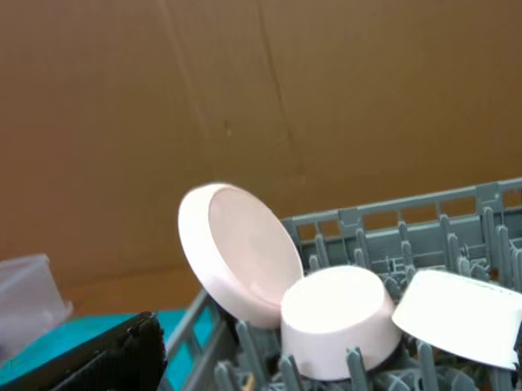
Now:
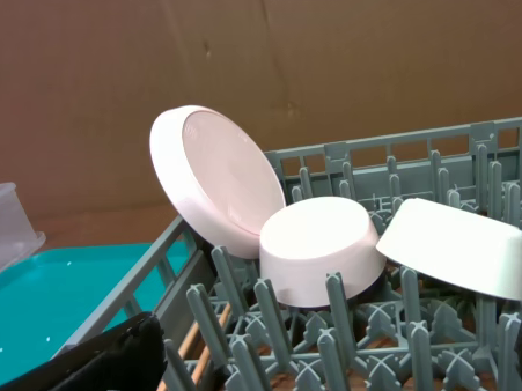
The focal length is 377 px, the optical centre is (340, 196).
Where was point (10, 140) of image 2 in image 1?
[45, 213]
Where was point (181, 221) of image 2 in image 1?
[206, 296]
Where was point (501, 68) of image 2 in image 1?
[501, 131]
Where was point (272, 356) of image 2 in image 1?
out of view
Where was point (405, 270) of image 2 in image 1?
[421, 343]
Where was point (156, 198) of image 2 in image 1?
[176, 262]
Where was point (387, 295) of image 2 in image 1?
[405, 362]
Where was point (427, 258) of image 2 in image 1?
[442, 331]
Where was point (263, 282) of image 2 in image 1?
[287, 359]
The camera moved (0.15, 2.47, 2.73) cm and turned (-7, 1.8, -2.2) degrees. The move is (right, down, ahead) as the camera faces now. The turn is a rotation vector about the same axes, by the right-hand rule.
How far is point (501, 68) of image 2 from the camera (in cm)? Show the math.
Match in image 1: (501, 131)
Lens distortion: small
Without the rotation = (501, 131) rotated by (7, -1.8, 2.2) degrees = (495, 90)
Disparity in y = 90 - 68 = 22 px
Pixels from centre = 90 - 196 = -106 px
Depth = (focal length * move down - pixels from centre * move ahead) / disparity = (377 * 2.47 - (-106) * 2.73) / 22 = (931.19 - (-289.38)) / 22 = 1220.57 / 22 = 55.5 cm
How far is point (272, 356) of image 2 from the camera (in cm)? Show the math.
Match in image 1: out of view, so can't triangulate
Estimated depth ~ 30.2 cm
